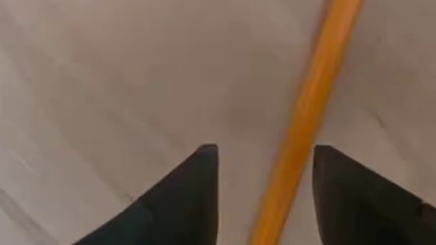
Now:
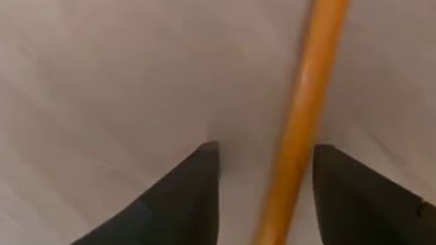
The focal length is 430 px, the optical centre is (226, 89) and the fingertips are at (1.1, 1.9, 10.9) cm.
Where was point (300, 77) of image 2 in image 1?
[312, 66]
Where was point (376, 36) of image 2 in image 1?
[386, 26]
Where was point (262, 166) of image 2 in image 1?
[269, 145]
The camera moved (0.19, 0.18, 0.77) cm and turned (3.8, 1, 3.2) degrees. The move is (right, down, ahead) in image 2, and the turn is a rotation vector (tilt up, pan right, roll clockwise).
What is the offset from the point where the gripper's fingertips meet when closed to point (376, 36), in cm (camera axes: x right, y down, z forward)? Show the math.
Match in image 1: (386, 26)
Lens distortion: small
With the camera's turn undone = (386, 26) rotated by (-3.8, -1, -3.2) degrees = (373, 47)
Disparity in y = 47 − 36 = 11 px
Pixels from centre = 47 − 89 = -42 px
Depth = (focal length × move down − pixels from centre × move ahead) ÷ disparity = (430 × 0.18 − (-42) × 0.77) ÷ 11 = (77.4 − (-32.34)) ÷ 11 = 109.74 ÷ 11 = 10.0 cm
Right of the camera = (x − centre x) × depth ÷ focal length = (376 − 226) × 10.0 ÷ 430 = 3.5 cm
Down from the camera = (y − centre y) × depth ÷ focal length = (36 − 89) × 10.0 ÷ 430 = -1.2 cm
Offset = (right, down, depth) − fingertips = (3.5, -1.2, 10.0) − (1.1, 1.9, 10.9) = (2.4, -3.1, -0.9) cm
Between the fingers? no
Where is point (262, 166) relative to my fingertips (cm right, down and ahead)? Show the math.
Match in image 1: (269, 145)
Lens distortion: small
With the camera's turn undone = (269, 145) rotated by (-3.8, -1, -3.2) degrees = (266, 172)
Disparity in y = 172 − 166 = 6 px, too small to triangulate
Estimated depth ≈ 10.7 cm
Right of the camera = (x − centre x) × depth ÷ focal length = (262 − 226) × 10.7 ÷ 430 = 0.9 cm
Down from the camera = (y − centre y) × depth ÷ focal length = (166 − 89) × 10.7 ÷ 430 = 1.9 cm
Offset = (right, down, depth) − fingertips = (0.9, 1.9, 10.7) − (1.1, 1.9, 10.9) = (-0.2, 0.0, -0.2) cm
Between the fingers? yes
